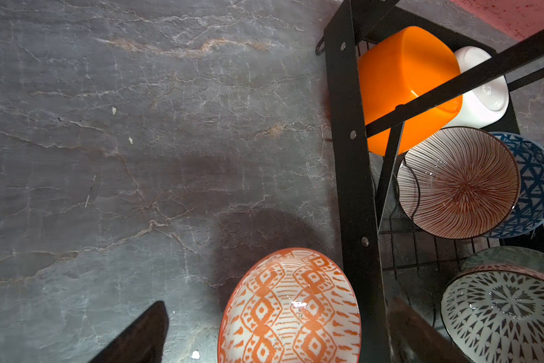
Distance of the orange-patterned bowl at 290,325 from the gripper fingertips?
The gap is 144 millimeters.
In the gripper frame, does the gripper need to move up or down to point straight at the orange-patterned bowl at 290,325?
You'd move down.
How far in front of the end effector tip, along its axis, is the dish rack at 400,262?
About 143 millimeters.
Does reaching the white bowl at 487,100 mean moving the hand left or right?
Right, as far as I can tell.
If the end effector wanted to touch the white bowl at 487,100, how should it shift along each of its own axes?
You'd move 268 millimeters right, 40 millimeters up and 243 millimeters forward.
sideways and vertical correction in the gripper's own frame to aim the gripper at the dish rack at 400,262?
To center the dish rack at 400,262 on the tool axis, the gripper moves 147 millimeters right and 119 millimeters down.
